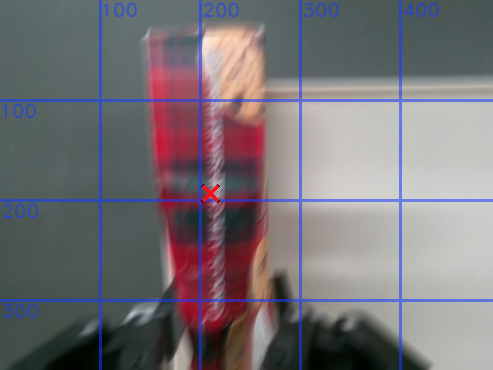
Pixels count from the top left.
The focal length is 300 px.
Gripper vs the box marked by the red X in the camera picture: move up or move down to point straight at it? up
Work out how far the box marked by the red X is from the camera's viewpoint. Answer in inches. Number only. 4.1
